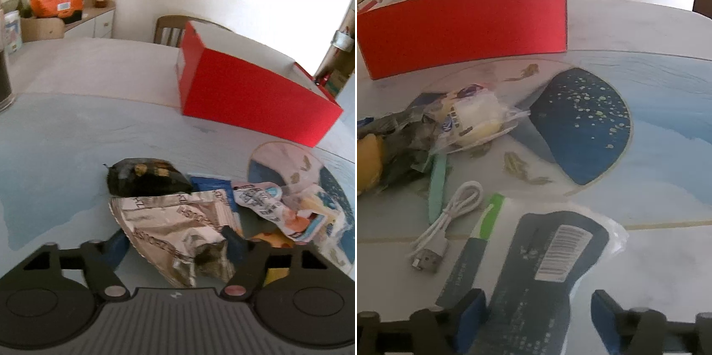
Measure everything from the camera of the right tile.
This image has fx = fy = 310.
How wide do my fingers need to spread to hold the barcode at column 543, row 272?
15 mm.
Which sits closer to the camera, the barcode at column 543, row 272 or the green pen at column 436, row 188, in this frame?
The barcode.
